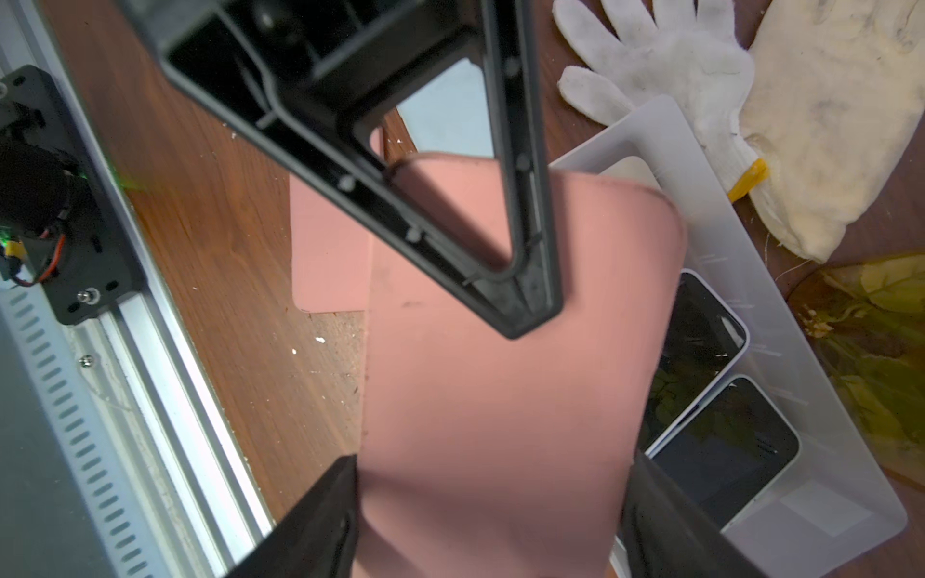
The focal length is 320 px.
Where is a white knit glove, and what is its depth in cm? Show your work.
Location: (685, 59)
Endpoints: (562, 96), (747, 96)
Span in pixels = 747 - 562 = 185 px
Physical span ≈ 14.4 cm
Depth = focal length · physical span / span in pixels = 320 · 14.4 / 185 = 24.9 cm
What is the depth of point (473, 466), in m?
0.089
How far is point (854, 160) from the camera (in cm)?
25.6
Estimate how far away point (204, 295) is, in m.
0.271
